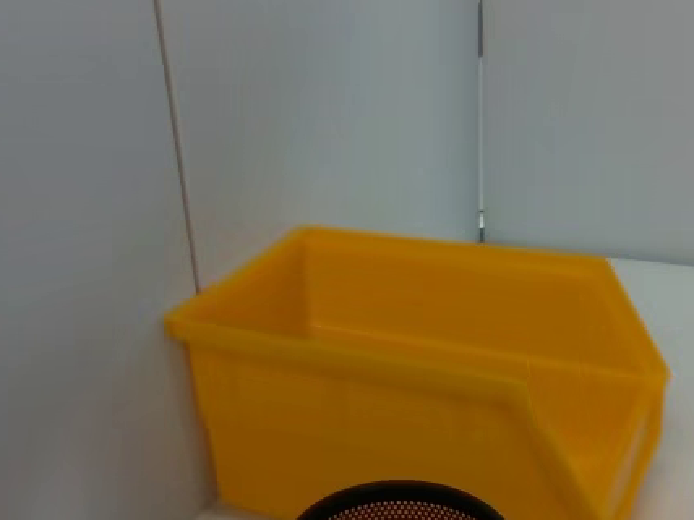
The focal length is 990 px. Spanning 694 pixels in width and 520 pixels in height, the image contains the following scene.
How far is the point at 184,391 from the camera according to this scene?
20.07 inches

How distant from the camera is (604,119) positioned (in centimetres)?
79.7

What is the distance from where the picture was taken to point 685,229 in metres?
0.801

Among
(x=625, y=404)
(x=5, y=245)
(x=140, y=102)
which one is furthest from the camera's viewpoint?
(x=625, y=404)

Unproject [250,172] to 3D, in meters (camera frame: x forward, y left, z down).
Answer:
(0.547, 0.053, -0.049)

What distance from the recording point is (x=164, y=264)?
1.598 feet

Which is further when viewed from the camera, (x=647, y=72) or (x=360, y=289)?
(x=647, y=72)

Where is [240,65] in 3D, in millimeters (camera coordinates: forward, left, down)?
(527, 56, -103)

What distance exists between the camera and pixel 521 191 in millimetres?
851

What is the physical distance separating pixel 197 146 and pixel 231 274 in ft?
0.256

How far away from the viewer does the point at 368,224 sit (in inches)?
27.01

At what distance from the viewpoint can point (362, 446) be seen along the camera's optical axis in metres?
0.465

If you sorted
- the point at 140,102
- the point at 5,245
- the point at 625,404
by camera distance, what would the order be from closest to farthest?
1. the point at 5,245
2. the point at 140,102
3. the point at 625,404

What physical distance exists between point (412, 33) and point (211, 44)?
0.794ft

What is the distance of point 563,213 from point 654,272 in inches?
3.66

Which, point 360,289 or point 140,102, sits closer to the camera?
point 140,102

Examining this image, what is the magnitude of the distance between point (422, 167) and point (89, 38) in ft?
1.219

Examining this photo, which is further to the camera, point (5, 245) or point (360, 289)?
point (360, 289)

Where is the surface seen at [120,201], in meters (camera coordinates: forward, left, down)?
(0.454, 0.104, -0.027)

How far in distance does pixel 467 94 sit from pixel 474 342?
0.316m

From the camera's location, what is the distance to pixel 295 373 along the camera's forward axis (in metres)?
0.464

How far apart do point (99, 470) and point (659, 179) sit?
51.9 cm

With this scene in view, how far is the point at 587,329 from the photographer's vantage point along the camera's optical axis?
52.5 cm
